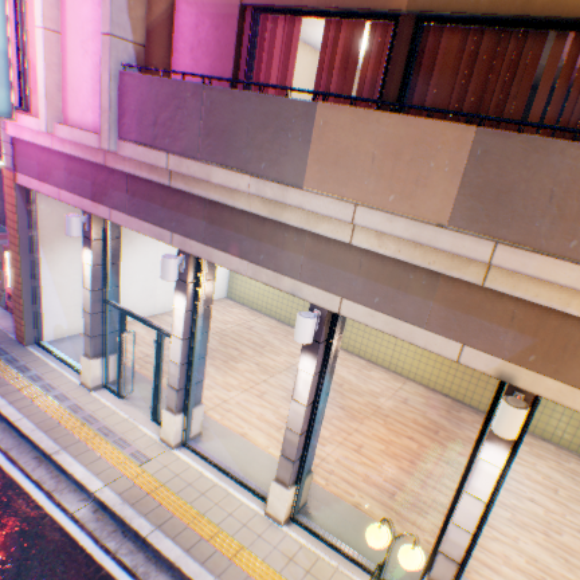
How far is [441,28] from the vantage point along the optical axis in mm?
6113

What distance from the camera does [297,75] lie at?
38.2 ft

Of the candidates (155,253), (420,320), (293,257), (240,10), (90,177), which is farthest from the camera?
(155,253)

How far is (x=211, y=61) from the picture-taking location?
319 inches

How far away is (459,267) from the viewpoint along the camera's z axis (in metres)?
4.90

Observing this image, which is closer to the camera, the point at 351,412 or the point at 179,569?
the point at 179,569

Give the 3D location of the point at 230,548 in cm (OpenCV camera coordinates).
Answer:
(-98, 432, 696)

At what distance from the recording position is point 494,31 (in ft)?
18.9

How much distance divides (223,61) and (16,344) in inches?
360

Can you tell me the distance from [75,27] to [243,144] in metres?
4.55

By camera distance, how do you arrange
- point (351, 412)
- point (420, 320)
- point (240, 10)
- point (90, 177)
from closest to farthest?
1. point (420, 320)
2. point (240, 10)
3. point (90, 177)
4. point (351, 412)

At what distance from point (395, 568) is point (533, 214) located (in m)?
6.23

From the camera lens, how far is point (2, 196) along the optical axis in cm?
1484

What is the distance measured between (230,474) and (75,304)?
7.27m

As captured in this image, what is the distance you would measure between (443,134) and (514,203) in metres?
1.08

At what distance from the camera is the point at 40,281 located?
38.5 feet

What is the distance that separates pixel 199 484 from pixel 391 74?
782 centimetres

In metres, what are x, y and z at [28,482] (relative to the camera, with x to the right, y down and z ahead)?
(-4.72, 3.54, 7.96)

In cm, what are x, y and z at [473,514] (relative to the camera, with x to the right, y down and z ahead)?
(247, 303, 541)

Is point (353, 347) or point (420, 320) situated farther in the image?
point (353, 347)

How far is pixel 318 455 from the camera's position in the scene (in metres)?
9.47

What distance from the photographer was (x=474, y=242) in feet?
15.4

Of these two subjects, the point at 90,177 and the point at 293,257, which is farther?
the point at 90,177
